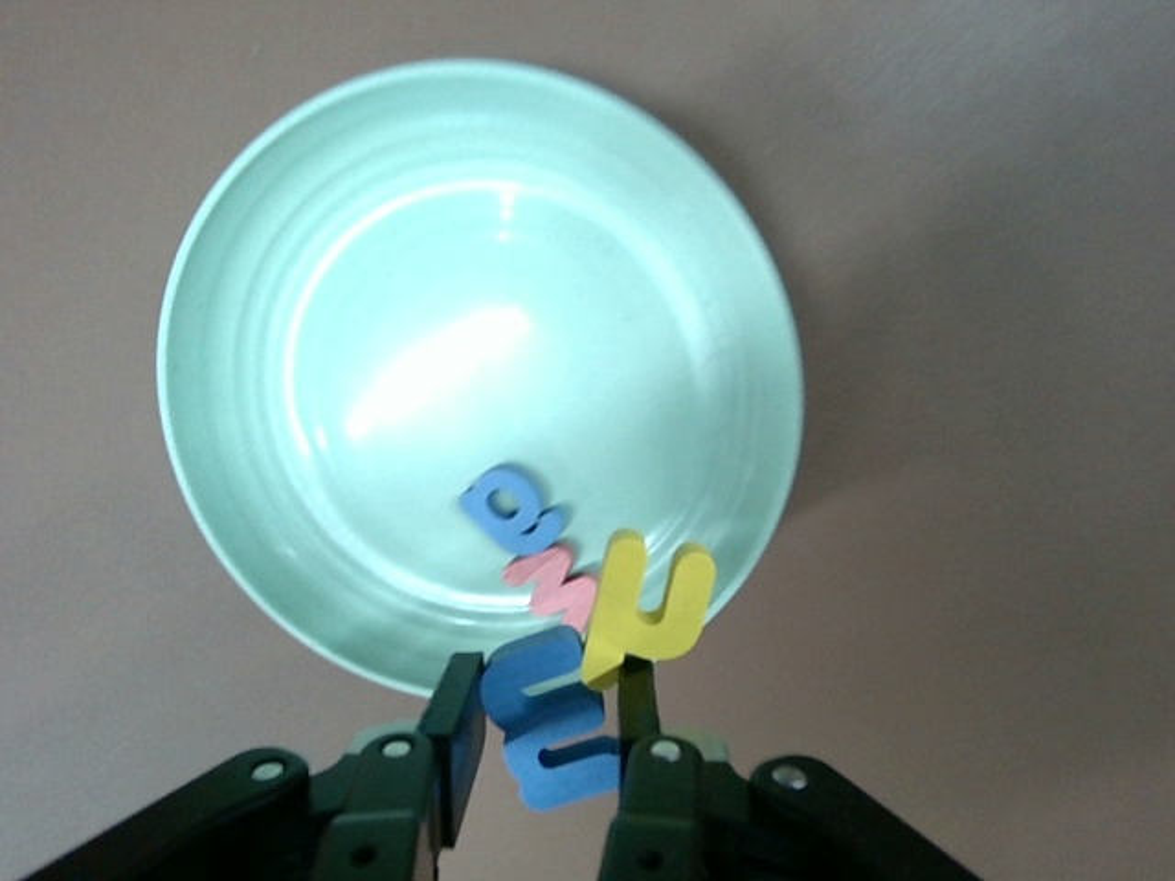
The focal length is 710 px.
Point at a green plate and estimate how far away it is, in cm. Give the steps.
Position in the image: (404, 331)
Edges: (168, 446), (778, 282)
Span in the image = sqrt((778 - 168)^2 + (446 - 282)^2) = 632 px
Physical span: about 19.5 cm
Depth = focal length * physical span / span in the image = 710 * 19.5 / 632 = 21.9 cm
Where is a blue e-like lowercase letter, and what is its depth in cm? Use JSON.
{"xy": [551, 735], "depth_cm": 14.9}
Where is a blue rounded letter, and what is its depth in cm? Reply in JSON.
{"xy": [500, 500], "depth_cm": 24.4}
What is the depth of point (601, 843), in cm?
28.7
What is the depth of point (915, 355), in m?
0.229
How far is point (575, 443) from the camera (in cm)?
23.9
